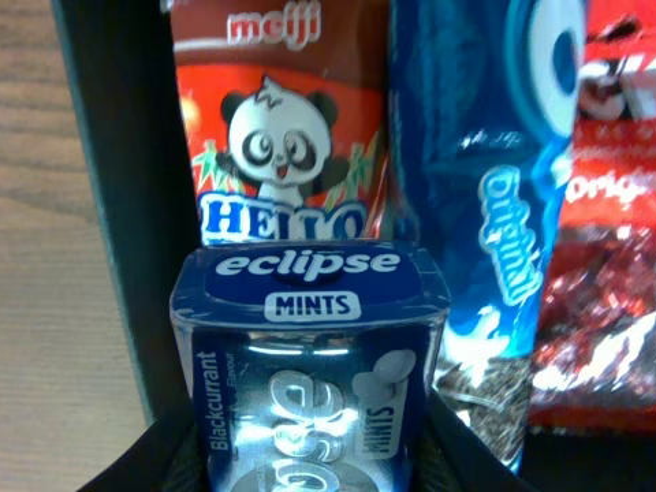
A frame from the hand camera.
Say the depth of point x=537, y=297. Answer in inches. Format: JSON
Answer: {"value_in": 4.1}
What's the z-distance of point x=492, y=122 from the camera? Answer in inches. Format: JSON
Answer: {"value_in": 3.6}
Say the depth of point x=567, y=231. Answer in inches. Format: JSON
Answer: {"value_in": 5.4}
